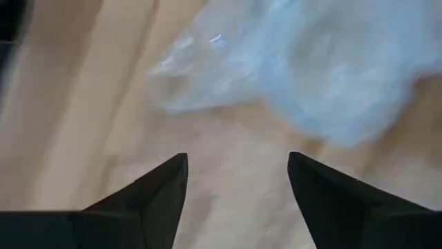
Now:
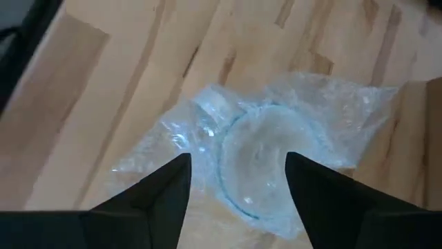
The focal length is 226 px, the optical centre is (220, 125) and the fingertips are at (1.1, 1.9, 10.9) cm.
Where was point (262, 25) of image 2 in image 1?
out of view
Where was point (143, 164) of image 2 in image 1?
[182, 67]
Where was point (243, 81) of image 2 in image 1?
out of view
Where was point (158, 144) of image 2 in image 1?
[196, 45]
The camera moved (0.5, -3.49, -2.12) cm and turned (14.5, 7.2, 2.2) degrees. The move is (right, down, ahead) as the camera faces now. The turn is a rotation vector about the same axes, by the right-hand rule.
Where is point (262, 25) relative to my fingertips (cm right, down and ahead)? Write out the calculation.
Match in image 1: out of view, so can't triangulate
Depth by eye ≈ 28.6 cm
Right of the camera = (x − centre x) × depth ÷ focal length = (262 − 220) × 28.6 ÷ 226 = 5.3 cm
Down from the camera = (y − centre y) × depth ÷ focal length = (25 − 125) × 28.6 ÷ 226 = -12.7 cm
From the fingertips = (right, down, depth) − fingertips = (5.3, -12.7, 28.6) − (1.1, 1.9, 10.9) = (4.2, -14.6, 17.7) cm
If I closed now, would that point be between the fingertips? no
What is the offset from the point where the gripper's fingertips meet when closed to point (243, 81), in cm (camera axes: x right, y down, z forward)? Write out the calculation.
Match in image 1: out of view, so can't triangulate
Depth by eye ≈ 27.6 cm
Right of the camera = (x − centre x) × depth ÷ focal length = (243 − 220) × 27.6 ÷ 226 = 2.8 cm
Down from the camera = (y − centre y) × depth ÷ focal length = (81 − 125) × 27.6 ÷ 226 = -5.4 cm
From the fingertips = (right, down, depth) − fingertips = (2.8, -5.4, 27.6) − (1.1, 1.9, 10.9) = (1.7, -7.3, 16.7) cm
If I closed now, would that point be between the fingertips? no
